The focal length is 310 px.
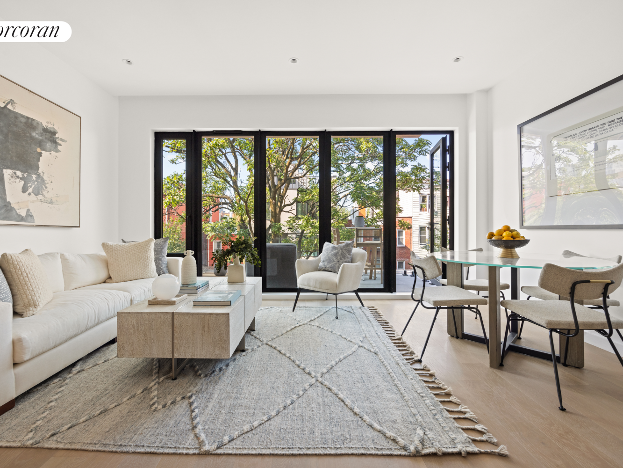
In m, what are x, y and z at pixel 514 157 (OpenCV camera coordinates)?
(2.31, -0.87, 3.64)

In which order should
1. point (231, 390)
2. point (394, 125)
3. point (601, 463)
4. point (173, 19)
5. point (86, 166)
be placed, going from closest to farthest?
point (601, 463) → point (231, 390) → point (173, 19) → point (86, 166) → point (394, 125)

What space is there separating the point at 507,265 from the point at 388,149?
2806 millimetres

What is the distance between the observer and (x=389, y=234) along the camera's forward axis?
14.3ft

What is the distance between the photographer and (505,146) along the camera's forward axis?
3796 mm

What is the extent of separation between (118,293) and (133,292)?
171mm

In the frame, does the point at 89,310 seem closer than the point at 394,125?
Yes

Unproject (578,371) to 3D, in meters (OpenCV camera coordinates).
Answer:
(1.75, 0.90, 2.11)

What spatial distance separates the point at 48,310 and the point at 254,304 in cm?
140

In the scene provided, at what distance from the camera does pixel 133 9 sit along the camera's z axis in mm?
2474

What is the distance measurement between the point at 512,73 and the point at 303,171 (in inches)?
106

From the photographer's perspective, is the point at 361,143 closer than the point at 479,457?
No

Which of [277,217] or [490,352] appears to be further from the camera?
[277,217]

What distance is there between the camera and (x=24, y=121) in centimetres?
270

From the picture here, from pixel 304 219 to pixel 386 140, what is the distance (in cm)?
159

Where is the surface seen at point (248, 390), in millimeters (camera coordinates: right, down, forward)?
(-359, 883, 1762)

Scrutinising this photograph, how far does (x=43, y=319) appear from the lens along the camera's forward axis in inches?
70.9

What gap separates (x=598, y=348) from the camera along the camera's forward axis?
257cm

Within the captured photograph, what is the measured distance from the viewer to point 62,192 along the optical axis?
3.16 meters

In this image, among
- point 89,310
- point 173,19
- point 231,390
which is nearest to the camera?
point 231,390

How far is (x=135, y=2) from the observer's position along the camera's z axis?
7.90 feet

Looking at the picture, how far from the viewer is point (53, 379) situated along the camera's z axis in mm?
1887

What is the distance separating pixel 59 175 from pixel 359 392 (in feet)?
11.4
